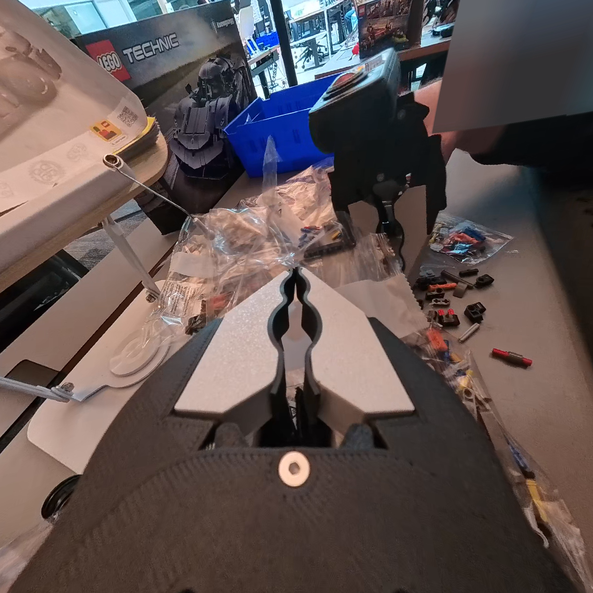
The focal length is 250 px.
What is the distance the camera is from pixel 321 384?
0.070 m

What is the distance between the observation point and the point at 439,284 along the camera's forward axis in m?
0.250

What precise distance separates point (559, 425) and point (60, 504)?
0.350m

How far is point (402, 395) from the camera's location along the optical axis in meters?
0.067

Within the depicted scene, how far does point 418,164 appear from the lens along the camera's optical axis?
191 mm

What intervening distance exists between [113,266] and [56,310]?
11.0 cm

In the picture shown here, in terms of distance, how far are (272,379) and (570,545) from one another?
0.626ft

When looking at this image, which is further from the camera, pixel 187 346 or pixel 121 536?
pixel 187 346

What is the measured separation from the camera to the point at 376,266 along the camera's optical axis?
7.75 inches

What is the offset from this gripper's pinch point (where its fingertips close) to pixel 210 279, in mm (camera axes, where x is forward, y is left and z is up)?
(188, 118, 7)

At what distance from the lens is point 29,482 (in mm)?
231

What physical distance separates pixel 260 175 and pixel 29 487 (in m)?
0.565

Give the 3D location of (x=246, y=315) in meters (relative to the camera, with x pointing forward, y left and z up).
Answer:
(0.097, 0.020, -0.007)

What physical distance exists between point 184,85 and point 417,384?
1.875 feet

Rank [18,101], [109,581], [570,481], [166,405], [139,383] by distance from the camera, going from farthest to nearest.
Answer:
[139,383] > [18,101] > [570,481] > [166,405] > [109,581]

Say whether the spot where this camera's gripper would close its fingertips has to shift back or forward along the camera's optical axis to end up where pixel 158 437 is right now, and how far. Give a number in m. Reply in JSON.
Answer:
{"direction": "back", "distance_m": 0.094}

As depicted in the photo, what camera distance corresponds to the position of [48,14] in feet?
13.763

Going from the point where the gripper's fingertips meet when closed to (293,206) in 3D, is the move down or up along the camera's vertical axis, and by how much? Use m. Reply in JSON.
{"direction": "up", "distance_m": 0.131}

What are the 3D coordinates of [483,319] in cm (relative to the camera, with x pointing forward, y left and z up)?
(21.9, -16.4, -2.0)

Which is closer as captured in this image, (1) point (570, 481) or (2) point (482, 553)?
(2) point (482, 553)

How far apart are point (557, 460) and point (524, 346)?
3.09 inches

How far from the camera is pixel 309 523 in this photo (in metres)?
0.042

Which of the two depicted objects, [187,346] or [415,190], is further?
[415,190]

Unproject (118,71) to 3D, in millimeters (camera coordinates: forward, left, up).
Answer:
(335, 239, 303)

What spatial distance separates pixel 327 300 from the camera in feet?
0.345

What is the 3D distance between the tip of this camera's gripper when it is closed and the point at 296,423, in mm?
117

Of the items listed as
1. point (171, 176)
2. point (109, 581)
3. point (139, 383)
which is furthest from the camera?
point (171, 176)
